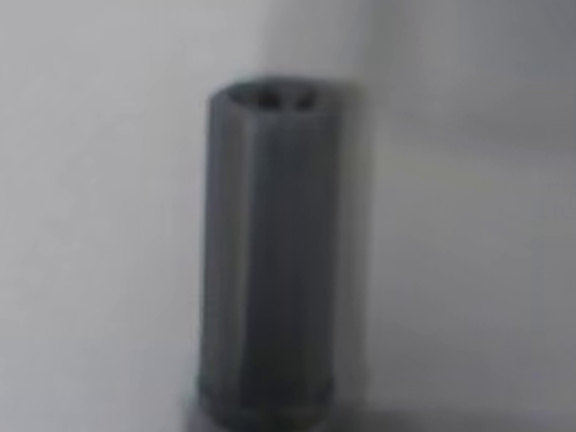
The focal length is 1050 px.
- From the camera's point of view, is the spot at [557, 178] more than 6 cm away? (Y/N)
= Y
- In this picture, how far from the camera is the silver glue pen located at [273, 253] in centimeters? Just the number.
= 9.5
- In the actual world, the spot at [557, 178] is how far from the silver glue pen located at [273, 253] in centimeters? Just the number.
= 2.6
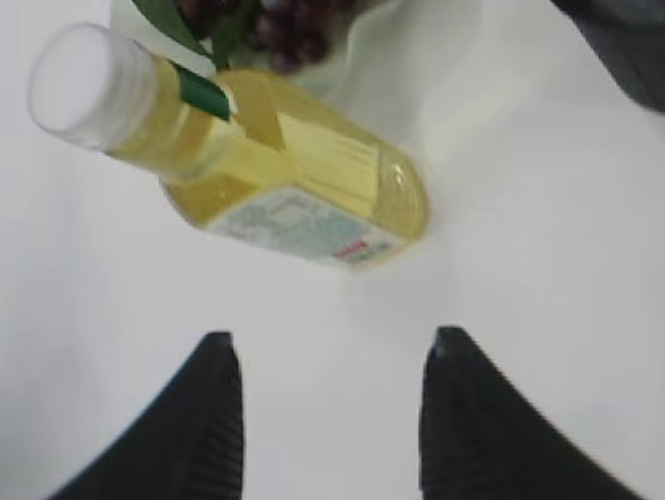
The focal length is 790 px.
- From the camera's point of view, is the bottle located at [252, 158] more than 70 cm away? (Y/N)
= N
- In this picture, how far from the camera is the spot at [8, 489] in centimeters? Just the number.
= 53.6
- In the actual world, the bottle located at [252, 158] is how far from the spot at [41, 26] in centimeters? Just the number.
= 40.3
